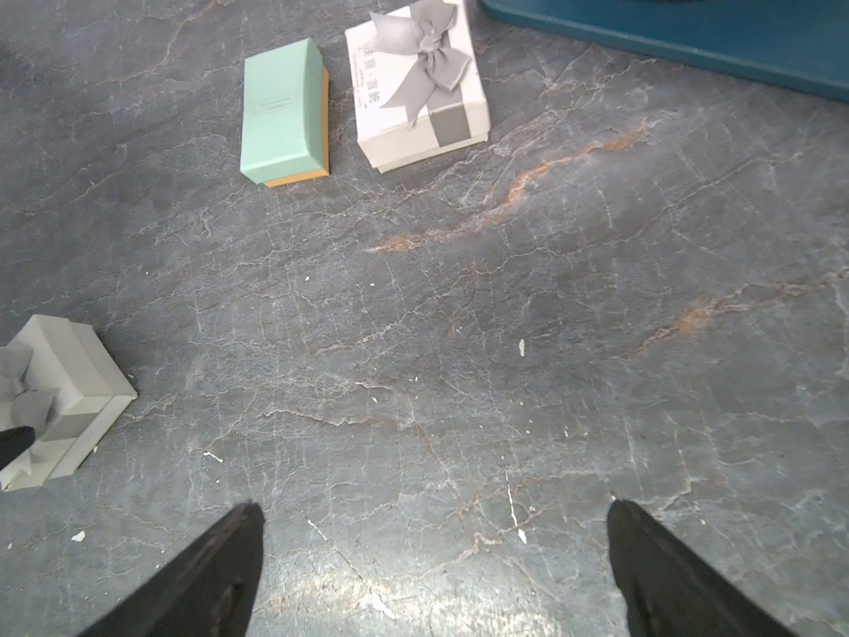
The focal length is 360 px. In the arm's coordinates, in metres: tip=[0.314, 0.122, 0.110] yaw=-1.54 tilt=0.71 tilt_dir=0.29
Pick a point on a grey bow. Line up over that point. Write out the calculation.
Grey bow: at (417, 94)
Where the gripper would land: (480, 462)
Error right in the picture ≈ -0.027 m
Error up in the picture ≈ 0.181 m
Picture right, in the arm's axes = (cos(yaw), sin(yaw)) = (cos(-1.54), sin(-1.54)) = (0.031, -1.000)
Picture up, in the arm's axes = (-sin(yaw), cos(yaw)) = (1.000, 0.031)
Move = error right × picture right + error up × picture up = -0.027 × (0.031, -1.000) + 0.181 × (1.000, 0.031) = (0.180, 0.033) m
Target = tip + move = (0.314, 0.122) + (0.180, 0.033) = (0.494, 0.155) m
Distance to move = √(0.180² + 0.033²) = 0.183 m
Lined up to begin with (within 0.02 m)? 0.183 ≥ 0.02, so no
